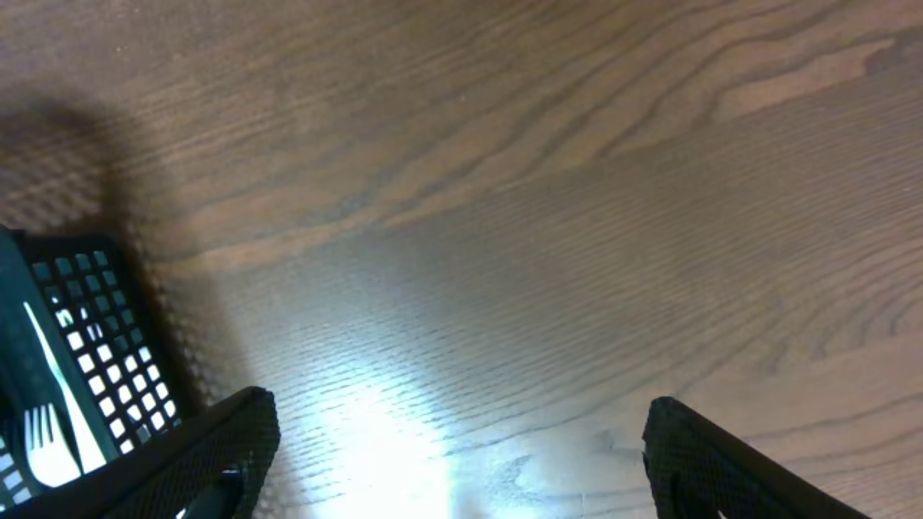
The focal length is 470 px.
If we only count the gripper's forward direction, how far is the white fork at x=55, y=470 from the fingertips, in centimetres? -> About 13.9 centimetres
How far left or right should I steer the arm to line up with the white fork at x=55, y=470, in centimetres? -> 25.7 centimetres left
